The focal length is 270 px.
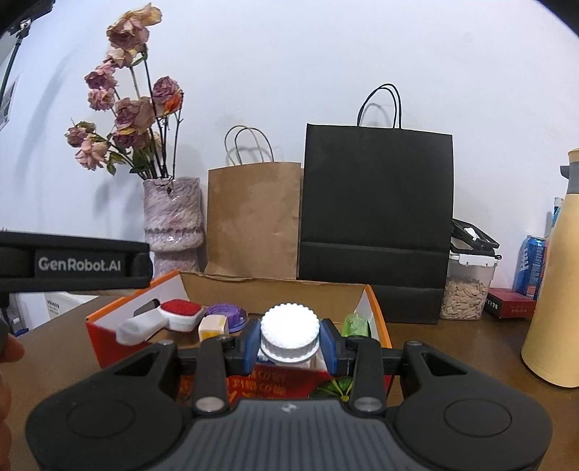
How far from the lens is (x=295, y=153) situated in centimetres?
51.2

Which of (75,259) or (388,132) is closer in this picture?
(75,259)

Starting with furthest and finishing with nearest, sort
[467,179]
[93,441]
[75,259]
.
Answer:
[467,179] → [75,259] → [93,441]

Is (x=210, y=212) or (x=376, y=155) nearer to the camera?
(x=376, y=155)

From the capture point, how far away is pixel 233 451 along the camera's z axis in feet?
0.135

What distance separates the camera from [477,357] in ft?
0.974

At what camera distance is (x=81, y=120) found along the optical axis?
1.987ft

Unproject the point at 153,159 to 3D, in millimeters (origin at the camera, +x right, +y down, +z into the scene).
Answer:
(-278, -207, 466)

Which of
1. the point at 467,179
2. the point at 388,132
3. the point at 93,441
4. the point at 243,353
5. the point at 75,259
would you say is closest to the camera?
the point at 93,441

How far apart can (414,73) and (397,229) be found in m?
0.352

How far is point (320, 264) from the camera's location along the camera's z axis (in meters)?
0.436

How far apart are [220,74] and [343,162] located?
14.99 inches

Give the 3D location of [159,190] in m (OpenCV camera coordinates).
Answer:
(-0.249, -0.136, 0.456)

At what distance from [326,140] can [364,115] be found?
14.5 cm

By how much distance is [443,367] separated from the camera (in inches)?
2.87

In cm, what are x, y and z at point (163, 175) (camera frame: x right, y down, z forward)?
(-24.3, -16.5, 45.4)

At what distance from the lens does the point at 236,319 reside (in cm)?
38.8

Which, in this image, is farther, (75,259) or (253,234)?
(253,234)

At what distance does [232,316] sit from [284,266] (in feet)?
0.465

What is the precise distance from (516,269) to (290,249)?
52.3cm

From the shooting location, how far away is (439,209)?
37.4 cm

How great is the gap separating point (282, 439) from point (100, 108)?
66.4 centimetres

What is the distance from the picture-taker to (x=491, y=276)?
384mm
